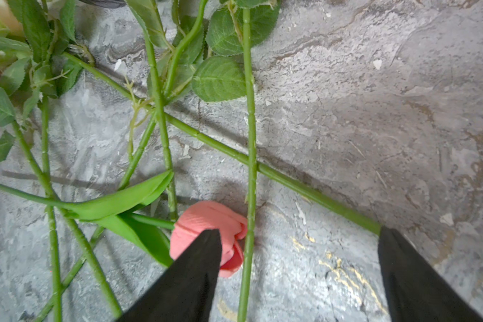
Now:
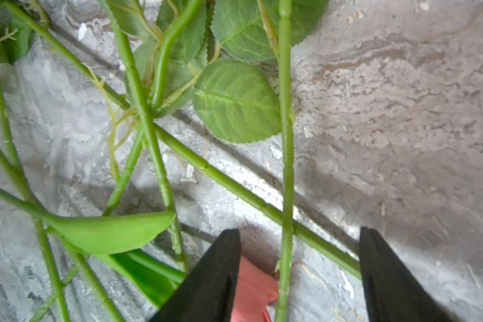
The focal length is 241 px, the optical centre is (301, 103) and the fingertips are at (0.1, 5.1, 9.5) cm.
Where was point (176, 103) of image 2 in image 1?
[180, 93]
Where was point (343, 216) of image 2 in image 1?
[293, 157]
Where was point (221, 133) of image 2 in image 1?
[209, 97]
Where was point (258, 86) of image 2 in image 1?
[233, 69]
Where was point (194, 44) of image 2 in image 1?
[195, 52]
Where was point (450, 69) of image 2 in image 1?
[346, 46]
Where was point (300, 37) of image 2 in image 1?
[260, 40]
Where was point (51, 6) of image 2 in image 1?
[97, 51]
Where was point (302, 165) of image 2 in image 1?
[265, 125]
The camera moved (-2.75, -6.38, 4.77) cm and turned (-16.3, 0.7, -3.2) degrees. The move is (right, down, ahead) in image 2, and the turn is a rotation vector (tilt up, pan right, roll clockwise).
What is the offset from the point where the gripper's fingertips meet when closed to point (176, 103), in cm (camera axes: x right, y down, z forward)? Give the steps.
Match in image 1: (180, 93)
Lens distortion: small
Without the rotation = (180, 93) rotated by (16.3, -0.7, 3.2) degrees = (172, 14)
Shift in y = 14 - 103 = -89 px
Pixels from centre = 14 - 103 = -89 px
Depth = (focal length * move down - pixels from centre * move ahead) / shift = (241 * (-6.38) - (-89) * 4.77) / (-89) = (-1537.58 - (-424.53)) / (-89) = -1113.05 / (-89) = 12.5 cm
Right of the camera = (x - centre x) * depth / focal length = (176 - 301) * 12.5 / 241 = -6.5 cm
Down from the camera = (y - centre y) * depth / focal length = (103 - 103) * 12.5 / 241 = 0.0 cm
From the fingertips = (right, down, depth) - fingertips = (-6.5, 0.0, 12.5) - (0.1, 5.1, 9.5) = (-6.6, -5.1, 3.0) cm
Between the fingers? no
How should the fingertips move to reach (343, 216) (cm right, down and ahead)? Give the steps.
Match in image 1: (293, 157)
Lens distortion: small
Without the rotation = (293, 157) rotated by (16.3, -0.7, 3.2) degrees = (289, 87)
Shift in y = 87 - 216 = -129 px
Pixels from centre = 87 - 103 = -16 px
Depth = (focal length * move down - pixels from centre * move ahead) / shift = (241 * (-6.38) - (-16) * 4.77) / (-129) = (-1537.58 - (-76.32)) / (-129) = -1461.26 / (-129) = 11.3 cm
Right of the camera ≈ 2.0 cm
Down from the camera ≈ 4.9 cm
From the fingertips = (right, down, depth) - fingertips = (2.0, 4.9, 11.3) - (0.1, 5.1, 9.5) = (1.9, -0.2, 1.8) cm
Between the fingers? no
